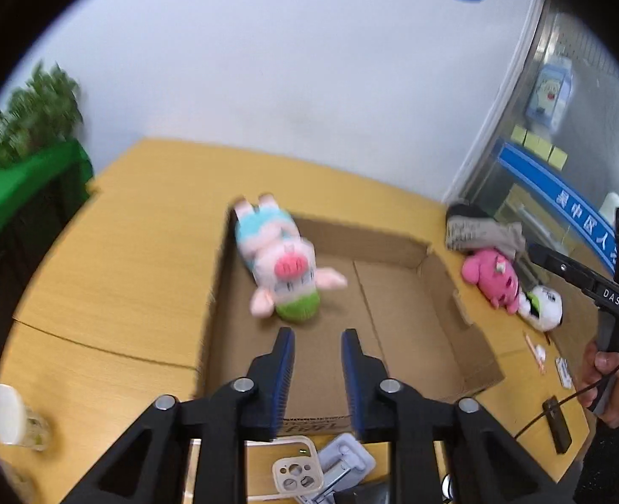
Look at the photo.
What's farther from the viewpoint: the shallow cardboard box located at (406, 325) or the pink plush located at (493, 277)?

pink plush

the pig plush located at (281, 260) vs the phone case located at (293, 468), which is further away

pig plush

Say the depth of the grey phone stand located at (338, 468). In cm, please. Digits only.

21.4

